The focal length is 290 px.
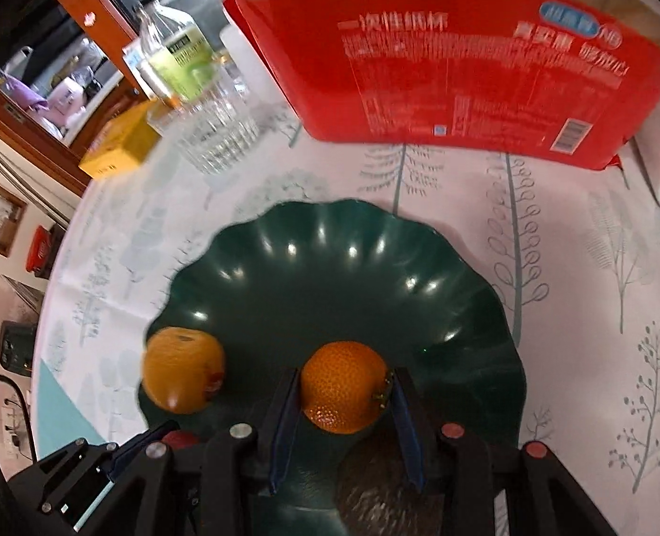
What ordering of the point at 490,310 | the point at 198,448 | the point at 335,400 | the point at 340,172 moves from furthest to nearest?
the point at 340,172 → the point at 490,310 → the point at 335,400 → the point at 198,448

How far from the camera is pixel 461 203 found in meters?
0.183

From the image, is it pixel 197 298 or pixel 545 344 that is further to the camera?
pixel 197 298

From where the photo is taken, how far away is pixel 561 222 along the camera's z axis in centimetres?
15.7

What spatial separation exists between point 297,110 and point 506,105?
0.156 meters

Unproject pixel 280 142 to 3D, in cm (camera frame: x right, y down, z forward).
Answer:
(-4.7, -11.8, 25.2)

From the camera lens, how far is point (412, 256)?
0.155 meters

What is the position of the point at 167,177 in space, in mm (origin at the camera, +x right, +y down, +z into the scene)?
(-189, -111, 290)

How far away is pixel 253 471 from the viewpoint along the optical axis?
6.1 centimetres

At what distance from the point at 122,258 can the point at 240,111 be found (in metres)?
0.199

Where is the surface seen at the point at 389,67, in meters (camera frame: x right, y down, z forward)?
(0.032, -0.119, 0.137)

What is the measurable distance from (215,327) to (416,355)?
0.433 ft

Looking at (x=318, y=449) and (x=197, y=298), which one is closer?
(x=318, y=449)

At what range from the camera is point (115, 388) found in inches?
8.10

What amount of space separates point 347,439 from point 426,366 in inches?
2.35

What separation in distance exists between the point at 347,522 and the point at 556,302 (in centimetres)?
17.2

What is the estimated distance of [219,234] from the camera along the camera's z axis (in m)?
0.189

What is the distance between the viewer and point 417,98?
6.26 inches

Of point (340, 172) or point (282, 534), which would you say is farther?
point (340, 172)

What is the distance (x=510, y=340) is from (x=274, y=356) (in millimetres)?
135

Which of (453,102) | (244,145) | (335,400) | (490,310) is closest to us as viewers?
(335,400)

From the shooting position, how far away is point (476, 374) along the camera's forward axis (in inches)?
4.92

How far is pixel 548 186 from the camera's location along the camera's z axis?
0.556 feet
